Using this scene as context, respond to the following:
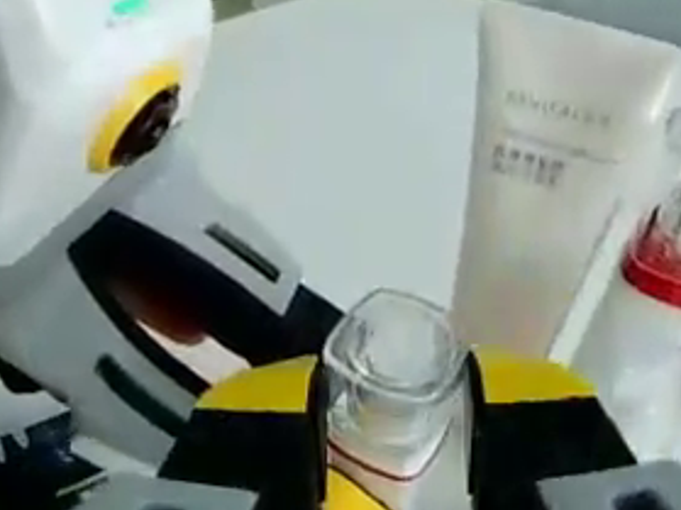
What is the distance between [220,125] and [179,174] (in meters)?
0.319

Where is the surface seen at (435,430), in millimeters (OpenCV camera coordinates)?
(23, 47, 127)

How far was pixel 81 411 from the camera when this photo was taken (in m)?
0.109

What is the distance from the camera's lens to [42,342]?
0.107 metres

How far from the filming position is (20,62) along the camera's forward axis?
2.66 inches

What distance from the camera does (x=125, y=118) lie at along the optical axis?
8.7cm

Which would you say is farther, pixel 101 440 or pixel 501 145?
pixel 501 145

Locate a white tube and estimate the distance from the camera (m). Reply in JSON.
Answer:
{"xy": [557, 167], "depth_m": 0.141}

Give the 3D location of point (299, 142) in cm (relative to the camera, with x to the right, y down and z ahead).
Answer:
(-3.6, -9.6, 43.5)

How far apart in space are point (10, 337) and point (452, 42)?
699mm

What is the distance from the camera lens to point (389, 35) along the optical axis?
0.683 m

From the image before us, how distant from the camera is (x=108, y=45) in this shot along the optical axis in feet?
0.247

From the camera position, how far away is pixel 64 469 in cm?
19.8

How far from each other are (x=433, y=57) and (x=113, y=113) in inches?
23.88

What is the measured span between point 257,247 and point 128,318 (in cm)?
4.9

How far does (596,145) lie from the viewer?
13.2 centimetres

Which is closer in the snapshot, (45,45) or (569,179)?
(45,45)
